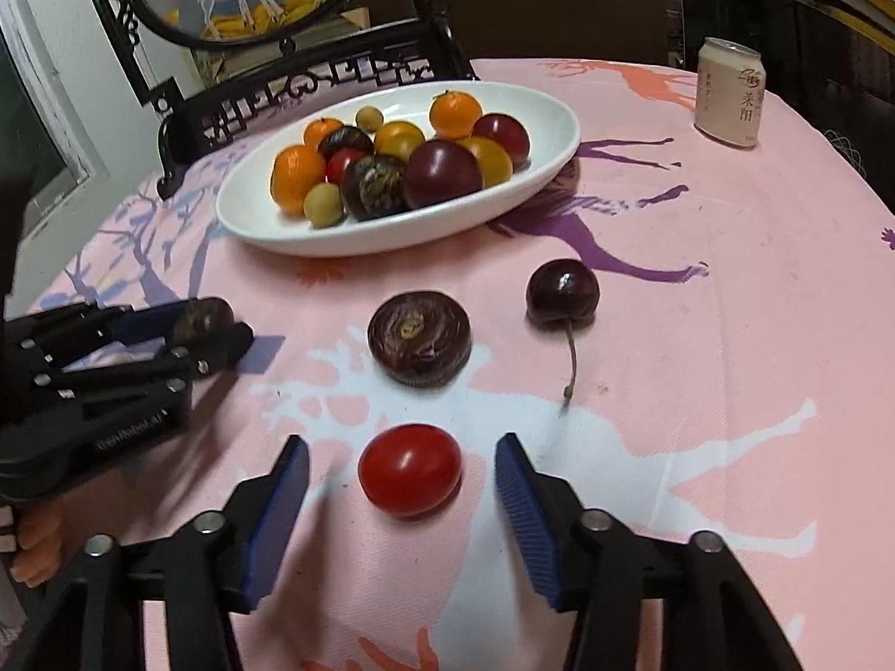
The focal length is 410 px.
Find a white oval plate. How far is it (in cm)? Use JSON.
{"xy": [247, 209], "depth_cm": 26.1}
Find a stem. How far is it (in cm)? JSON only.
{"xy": [568, 393], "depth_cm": 14.2}
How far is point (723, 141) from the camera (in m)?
0.234
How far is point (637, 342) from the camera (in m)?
0.147
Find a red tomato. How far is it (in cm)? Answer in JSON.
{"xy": [411, 464], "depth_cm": 11.6}
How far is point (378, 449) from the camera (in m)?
0.122
